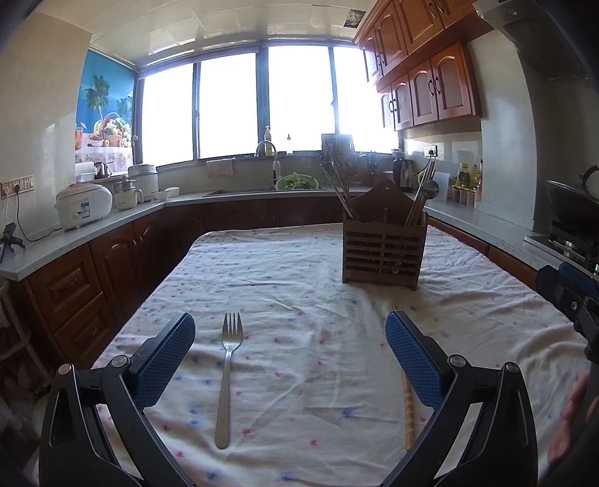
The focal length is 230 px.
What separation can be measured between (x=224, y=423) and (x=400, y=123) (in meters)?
1.91

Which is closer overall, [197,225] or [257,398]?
[257,398]

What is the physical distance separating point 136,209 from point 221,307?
1262mm

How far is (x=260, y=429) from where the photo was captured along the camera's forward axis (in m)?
0.15

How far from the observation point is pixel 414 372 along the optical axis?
0.07 metres

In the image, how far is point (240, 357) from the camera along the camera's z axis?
245mm

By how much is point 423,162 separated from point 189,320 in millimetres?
2064

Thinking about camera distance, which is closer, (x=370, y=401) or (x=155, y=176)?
(x=370, y=401)

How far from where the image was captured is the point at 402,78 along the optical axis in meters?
1.19

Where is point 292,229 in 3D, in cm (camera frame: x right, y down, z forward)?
(1.2, -4.8, 69.3)

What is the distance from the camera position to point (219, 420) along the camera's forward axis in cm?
16.2

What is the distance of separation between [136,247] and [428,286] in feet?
4.29

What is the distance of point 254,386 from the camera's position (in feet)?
0.68

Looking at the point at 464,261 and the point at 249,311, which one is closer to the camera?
the point at 249,311

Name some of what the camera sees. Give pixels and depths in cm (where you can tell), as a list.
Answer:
- kettle [406, 174]: 136.8 cm
- chopstick [409, 408]: 15.7 cm
- flowered tablecloth [300, 270]: 47.1 cm
- slatted wooden utensil holder [384, 247]: 36.9 cm
- rice cooker [84, 205]
- wok [569, 204]

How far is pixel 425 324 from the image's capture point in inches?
10.80

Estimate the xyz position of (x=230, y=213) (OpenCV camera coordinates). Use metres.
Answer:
(-0.363, -0.201, 1.409)

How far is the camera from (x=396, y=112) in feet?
4.69
